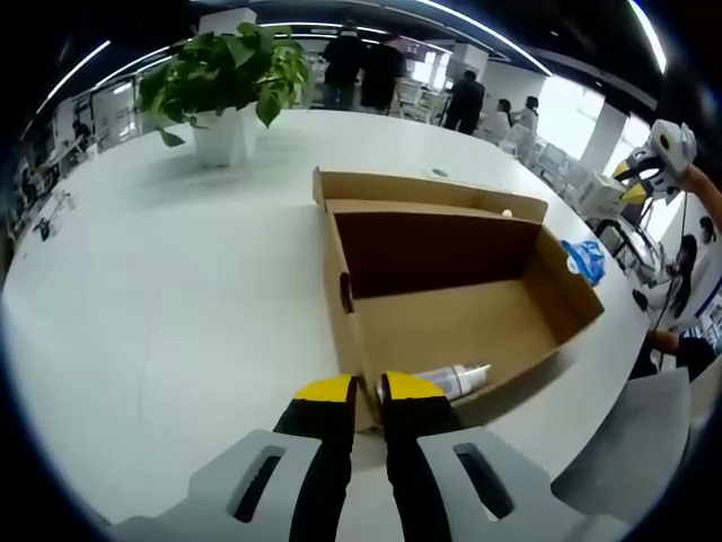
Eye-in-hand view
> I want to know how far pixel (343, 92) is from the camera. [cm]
~208.9 centimeters
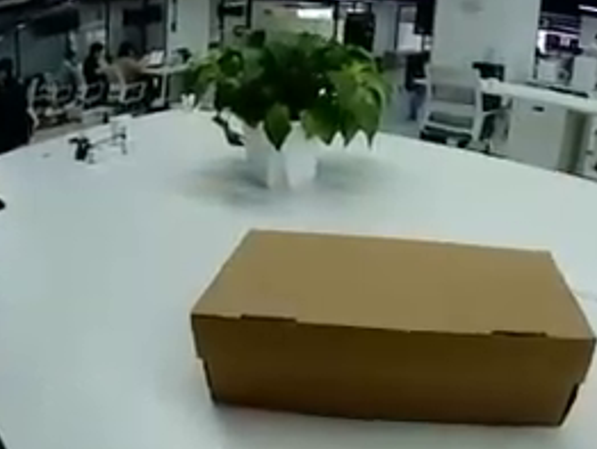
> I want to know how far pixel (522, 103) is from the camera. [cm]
~297.9 centimeters
